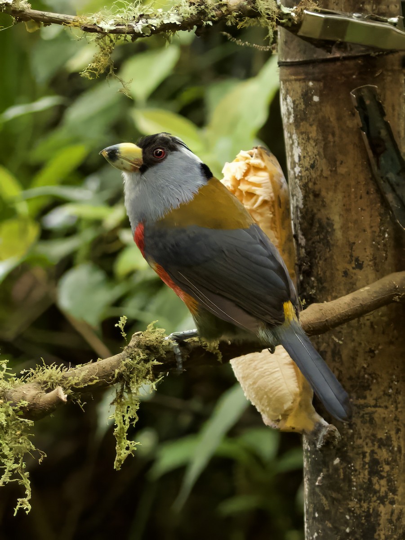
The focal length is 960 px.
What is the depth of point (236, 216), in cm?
53.2
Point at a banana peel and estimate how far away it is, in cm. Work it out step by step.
Location: (277, 366)
Edge pixels: (255, 148), (288, 429)
Apparent span = √((288 − 255)² + (429 − 148)²) = 283 px
Physical span ≈ 15.8 cm
Distance = focal length × physical span ÷ apparent span = 960 × 15.8 ÷ 283 = 53.6 cm
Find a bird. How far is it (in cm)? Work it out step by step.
Location: (216, 257)
Edge pixels: (123, 143), (345, 419)
Apparent span = √((345 − 123)² + (419 − 143)²) = 354 px
Physical span ≈ 19.7 cm
Distance = focal length × physical span ÷ apparent span = 960 × 19.7 ÷ 354 = 53.4 cm
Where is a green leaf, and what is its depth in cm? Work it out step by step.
Location: (212, 437)
Edge pixels: (175, 507), (239, 386)
Apparent span = √((239 − 175)² + (507 − 386)²) = 137 px
Physical span ≈ 11.2 cm
Distance = focal length × physical span ÷ apparent span = 960 × 11.2 ÷ 137 = 78.5 cm
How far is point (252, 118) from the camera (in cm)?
71.1
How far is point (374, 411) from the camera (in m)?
0.523
